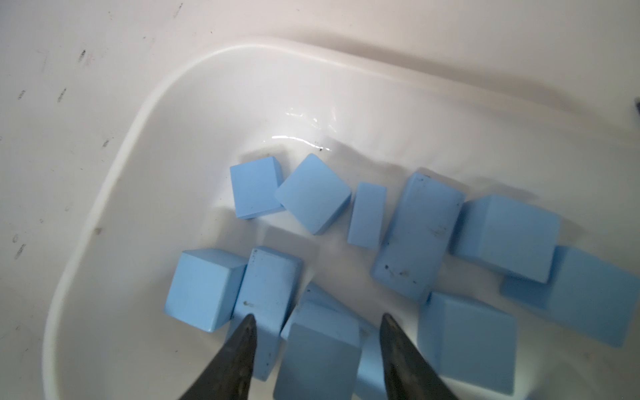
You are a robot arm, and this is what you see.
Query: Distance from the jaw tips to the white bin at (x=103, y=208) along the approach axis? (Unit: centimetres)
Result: 1.6 cm
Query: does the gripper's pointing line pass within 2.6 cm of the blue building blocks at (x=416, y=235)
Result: no
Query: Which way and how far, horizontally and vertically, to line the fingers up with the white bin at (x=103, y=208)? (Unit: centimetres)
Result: left 8.8 cm; up 4.4 cm
